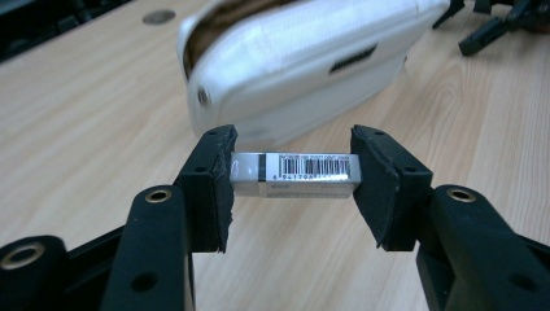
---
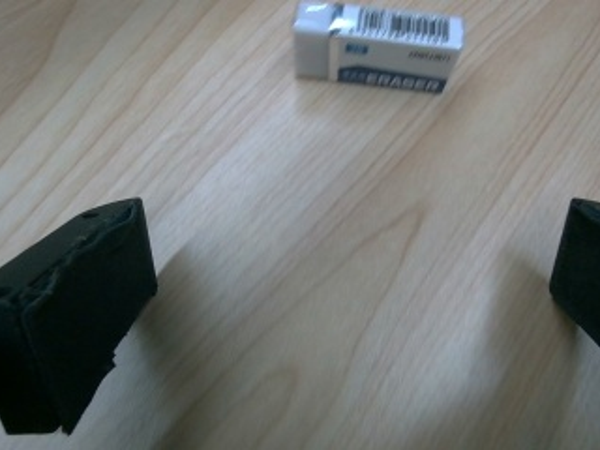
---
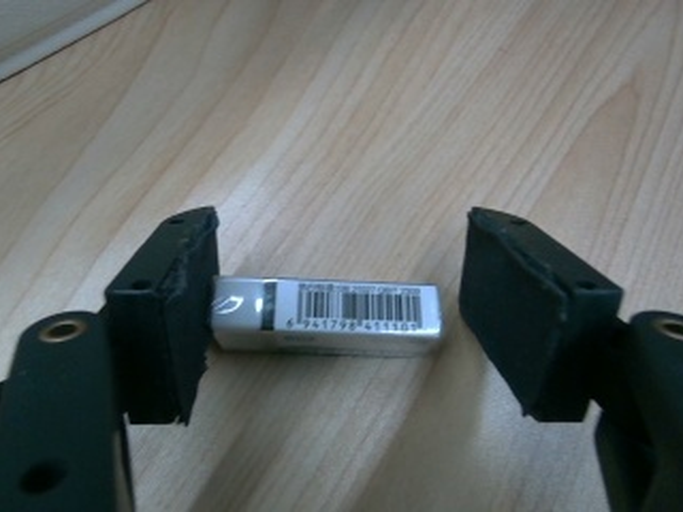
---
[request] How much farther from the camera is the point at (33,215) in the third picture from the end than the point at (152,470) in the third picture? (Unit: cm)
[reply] 12.4 cm
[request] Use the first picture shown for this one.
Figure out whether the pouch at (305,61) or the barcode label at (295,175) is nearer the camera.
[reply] The barcode label
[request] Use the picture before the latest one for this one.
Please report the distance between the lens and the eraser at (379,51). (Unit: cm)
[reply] 10.4 cm
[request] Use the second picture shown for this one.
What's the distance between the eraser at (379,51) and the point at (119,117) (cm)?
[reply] 7.3 cm
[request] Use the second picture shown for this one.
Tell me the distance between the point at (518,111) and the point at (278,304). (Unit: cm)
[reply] 8.6 cm
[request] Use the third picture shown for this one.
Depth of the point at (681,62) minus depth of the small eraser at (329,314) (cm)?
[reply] 6.4 cm
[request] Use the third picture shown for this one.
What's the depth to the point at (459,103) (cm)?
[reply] 13.7 cm
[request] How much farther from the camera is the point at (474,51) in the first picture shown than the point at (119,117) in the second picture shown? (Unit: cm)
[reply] 18.9 cm
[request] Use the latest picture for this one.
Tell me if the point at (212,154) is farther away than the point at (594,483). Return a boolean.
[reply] True
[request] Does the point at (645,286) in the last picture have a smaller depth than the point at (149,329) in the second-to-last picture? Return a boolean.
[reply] False
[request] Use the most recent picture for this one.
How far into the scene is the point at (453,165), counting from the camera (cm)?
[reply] 12.6 cm
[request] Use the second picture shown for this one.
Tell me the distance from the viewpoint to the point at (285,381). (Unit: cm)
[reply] 8.7 cm
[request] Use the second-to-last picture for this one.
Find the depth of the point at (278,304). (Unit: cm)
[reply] 9.3 cm
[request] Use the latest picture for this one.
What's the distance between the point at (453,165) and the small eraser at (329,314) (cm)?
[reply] 6.3 cm
